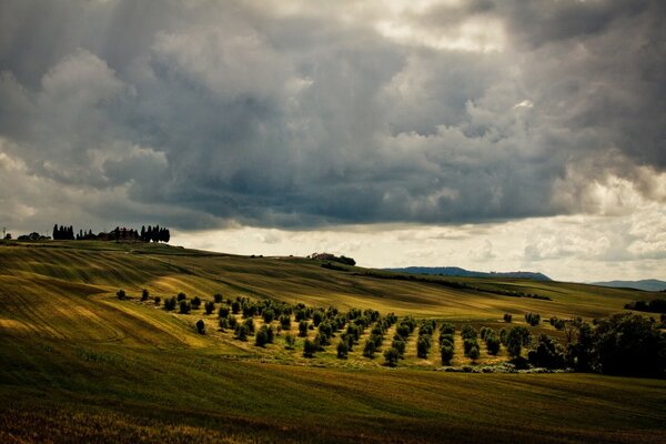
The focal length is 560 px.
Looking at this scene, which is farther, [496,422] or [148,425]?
[496,422]

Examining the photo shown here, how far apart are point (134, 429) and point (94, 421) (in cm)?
269

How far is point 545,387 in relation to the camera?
7350cm

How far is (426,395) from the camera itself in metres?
61.2

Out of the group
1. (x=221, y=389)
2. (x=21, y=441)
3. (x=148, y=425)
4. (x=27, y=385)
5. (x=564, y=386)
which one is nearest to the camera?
(x=21, y=441)

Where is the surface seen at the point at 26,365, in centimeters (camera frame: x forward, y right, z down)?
(5169, -2824, 1323)

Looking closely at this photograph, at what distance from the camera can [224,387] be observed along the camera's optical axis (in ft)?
178

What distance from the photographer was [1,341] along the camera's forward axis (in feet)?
202

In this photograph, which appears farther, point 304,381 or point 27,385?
point 304,381

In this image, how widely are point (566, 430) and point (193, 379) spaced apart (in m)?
34.7

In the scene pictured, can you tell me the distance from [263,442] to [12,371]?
29924mm

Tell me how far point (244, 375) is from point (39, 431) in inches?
1340

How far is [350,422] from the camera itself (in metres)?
42.1

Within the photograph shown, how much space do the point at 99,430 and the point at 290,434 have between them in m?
10.9

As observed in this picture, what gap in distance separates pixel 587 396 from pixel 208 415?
51.1 metres

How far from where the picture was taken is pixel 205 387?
5300cm

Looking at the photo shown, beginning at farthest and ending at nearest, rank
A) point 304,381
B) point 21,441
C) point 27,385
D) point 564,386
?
point 564,386, point 304,381, point 27,385, point 21,441

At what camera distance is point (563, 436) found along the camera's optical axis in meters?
41.7

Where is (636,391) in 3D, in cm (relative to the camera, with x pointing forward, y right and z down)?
(7544, 4078, 2274)

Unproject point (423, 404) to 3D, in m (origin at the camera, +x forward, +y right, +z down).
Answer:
(55.88, 9.00, 18.17)

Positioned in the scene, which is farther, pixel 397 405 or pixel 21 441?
pixel 397 405

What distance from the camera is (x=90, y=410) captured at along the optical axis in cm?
3541

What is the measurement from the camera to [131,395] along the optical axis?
46.2m
